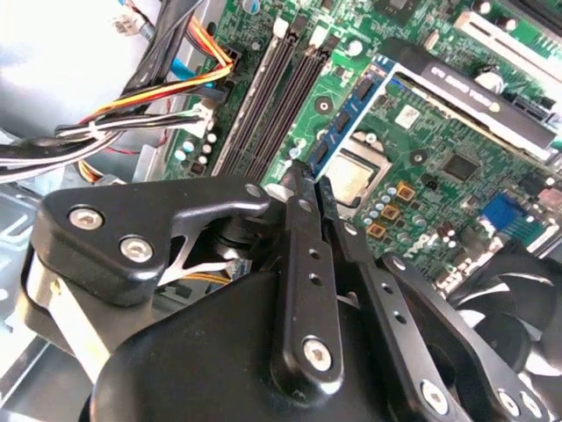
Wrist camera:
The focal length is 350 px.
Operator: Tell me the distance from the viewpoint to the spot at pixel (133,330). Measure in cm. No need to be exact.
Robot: It's 7 cm away.
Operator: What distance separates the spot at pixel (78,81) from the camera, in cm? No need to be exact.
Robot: 24 cm from the camera.
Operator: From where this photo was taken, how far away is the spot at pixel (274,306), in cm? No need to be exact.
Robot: It's 8 cm away.
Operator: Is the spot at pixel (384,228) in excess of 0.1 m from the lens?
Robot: Yep
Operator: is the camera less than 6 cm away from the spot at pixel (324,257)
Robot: Nope
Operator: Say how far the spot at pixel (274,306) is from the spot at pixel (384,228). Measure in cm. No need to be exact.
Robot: About 20 cm apart.
